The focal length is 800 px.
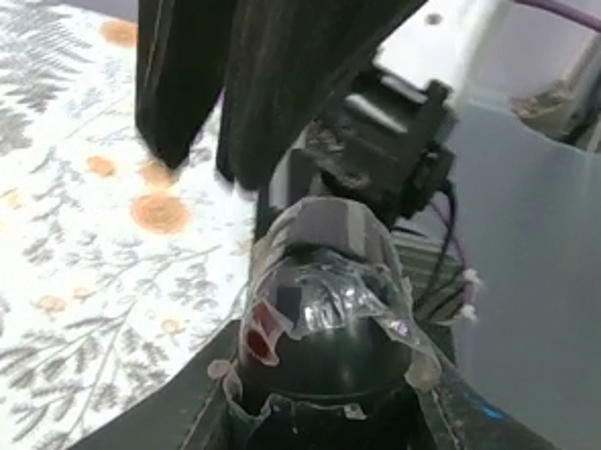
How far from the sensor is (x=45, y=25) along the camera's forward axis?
658mm

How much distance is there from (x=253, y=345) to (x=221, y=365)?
1.5 cm

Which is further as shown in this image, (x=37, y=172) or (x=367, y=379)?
(x=37, y=172)

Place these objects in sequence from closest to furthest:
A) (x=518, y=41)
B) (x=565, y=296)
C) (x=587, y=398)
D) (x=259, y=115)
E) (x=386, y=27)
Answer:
(x=259, y=115) → (x=386, y=27) → (x=587, y=398) → (x=565, y=296) → (x=518, y=41)

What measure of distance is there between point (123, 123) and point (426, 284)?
0.821ft

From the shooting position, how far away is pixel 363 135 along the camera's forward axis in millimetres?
454

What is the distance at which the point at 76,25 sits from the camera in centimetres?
67.2

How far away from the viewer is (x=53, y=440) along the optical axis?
396 millimetres

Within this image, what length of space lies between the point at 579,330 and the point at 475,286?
0.086 metres

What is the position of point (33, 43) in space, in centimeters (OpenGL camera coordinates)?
(-20.7, 14.1, -63.4)

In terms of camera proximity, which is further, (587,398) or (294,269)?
(587,398)

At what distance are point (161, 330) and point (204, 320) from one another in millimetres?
28

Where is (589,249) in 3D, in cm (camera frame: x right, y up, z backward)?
(24.2, -2.1, -65.8)

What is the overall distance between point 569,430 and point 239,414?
0.458 metres

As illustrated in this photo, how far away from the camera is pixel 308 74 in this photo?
0.139m

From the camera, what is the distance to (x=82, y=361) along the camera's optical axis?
435mm

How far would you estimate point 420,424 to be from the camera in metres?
0.093

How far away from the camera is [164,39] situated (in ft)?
0.453

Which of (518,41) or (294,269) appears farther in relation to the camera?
(518,41)

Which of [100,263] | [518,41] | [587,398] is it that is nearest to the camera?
[100,263]

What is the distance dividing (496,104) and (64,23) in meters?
0.409

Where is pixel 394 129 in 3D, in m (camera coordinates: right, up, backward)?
(0.053, 0.053, -0.449)

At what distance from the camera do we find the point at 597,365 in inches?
21.93
